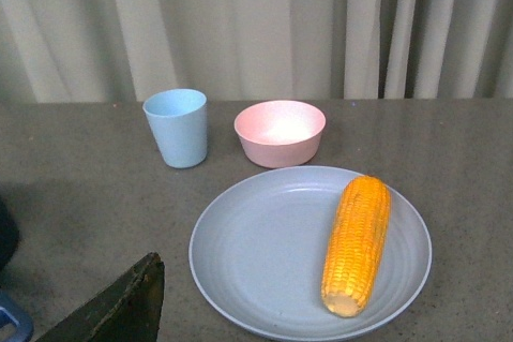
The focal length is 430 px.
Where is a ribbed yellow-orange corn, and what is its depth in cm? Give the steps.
Pixel: (363, 210)
Edge pixels: (329, 240), (381, 252)
Apparent size = √((381 − 329)² + (252 − 240)²) = 53 px
Real size ≈ 4.6 cm
Depth = focal length × real size / apparent size = 430 × 4.6 / 53 = 37.3 cm
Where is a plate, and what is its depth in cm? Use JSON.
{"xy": [258, 239], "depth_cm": 43.3}
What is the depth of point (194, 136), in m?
0.529
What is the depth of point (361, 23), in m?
0.642
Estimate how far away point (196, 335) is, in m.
0.348
